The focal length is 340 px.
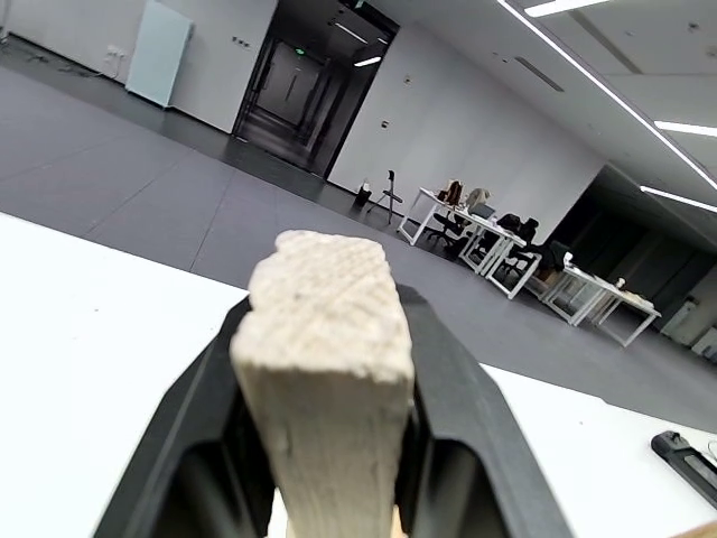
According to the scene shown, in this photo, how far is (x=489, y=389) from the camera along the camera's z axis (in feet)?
0.20

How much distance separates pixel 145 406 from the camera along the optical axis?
0.26m

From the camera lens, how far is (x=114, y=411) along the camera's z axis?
243 mm

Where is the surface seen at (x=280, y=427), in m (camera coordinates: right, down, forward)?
(-0.013, 0.026, 0.060)

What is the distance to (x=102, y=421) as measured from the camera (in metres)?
0.23

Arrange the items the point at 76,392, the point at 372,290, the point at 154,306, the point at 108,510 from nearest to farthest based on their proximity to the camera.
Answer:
the point at 108,510 → the point at 372,290 → the point at 76,392 → the point at 154,306

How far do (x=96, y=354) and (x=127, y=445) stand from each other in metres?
0.09

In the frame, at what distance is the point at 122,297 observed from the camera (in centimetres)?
34.2

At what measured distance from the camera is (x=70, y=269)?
34.1 centimetres

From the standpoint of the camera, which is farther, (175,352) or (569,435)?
(569,435)

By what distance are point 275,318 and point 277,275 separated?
13mm

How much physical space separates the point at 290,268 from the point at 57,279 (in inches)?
14.33

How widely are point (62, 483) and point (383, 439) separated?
9.31 inches

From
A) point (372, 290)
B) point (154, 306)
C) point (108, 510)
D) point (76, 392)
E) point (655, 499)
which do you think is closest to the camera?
point (108, 510)

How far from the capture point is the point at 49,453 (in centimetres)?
20.4

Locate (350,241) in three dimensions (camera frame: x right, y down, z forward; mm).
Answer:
(-1, -10, 85)

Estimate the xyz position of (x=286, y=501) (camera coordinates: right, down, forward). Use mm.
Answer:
(-14, 46, 72)

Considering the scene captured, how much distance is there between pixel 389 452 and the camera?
62mm

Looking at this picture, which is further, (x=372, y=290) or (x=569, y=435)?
(x=569, y=435)

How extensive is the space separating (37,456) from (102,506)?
50mm

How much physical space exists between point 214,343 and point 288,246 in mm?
28

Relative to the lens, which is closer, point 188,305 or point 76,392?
point 76,392

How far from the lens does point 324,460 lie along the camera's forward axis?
0.06 m
